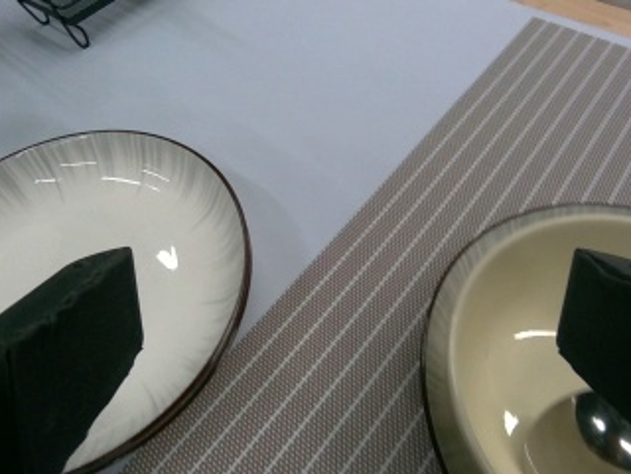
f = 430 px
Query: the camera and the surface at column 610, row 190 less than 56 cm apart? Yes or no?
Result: yes
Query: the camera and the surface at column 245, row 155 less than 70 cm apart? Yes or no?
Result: yes
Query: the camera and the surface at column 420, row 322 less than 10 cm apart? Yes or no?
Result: no
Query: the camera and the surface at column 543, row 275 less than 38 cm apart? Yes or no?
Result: yes
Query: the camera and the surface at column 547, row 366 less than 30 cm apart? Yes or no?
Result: yes
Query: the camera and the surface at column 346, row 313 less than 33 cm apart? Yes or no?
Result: yes
